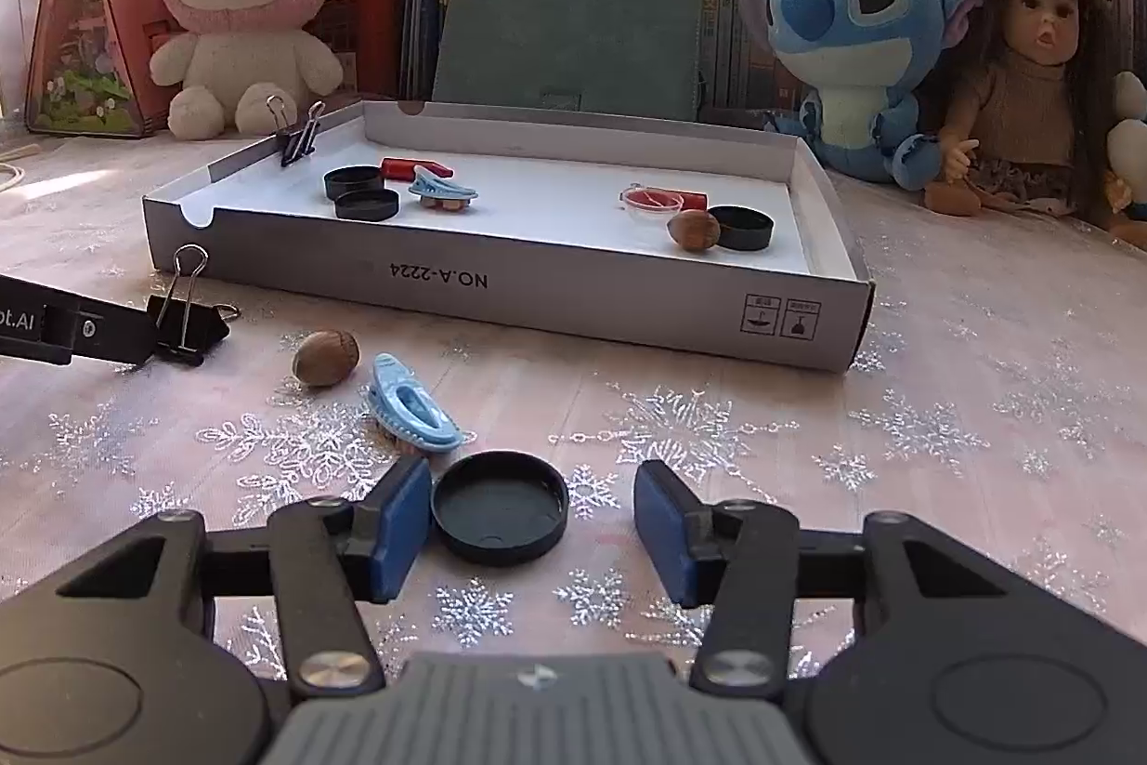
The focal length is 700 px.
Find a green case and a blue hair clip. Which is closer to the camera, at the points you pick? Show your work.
Green case: at (545, 36), depth ≈ 53.7 cm
Blue hair clip: at (406, 410), depth ≈ 19.1 cm
Depths: 19.1 < 53.7
Closer: blue hair clip
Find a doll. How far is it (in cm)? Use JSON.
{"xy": [1020, 99], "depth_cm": 40.8}
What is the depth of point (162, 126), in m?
0.55
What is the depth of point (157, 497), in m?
0.16
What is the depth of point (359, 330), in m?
0.25
